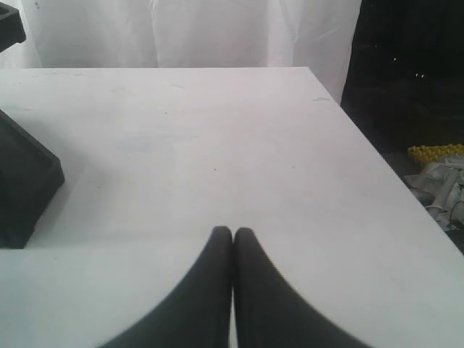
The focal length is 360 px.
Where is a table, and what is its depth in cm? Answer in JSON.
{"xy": [217, 144], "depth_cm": 47.8}
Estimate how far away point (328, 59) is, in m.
0.785
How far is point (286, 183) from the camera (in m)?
0.409
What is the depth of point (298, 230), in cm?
34.6
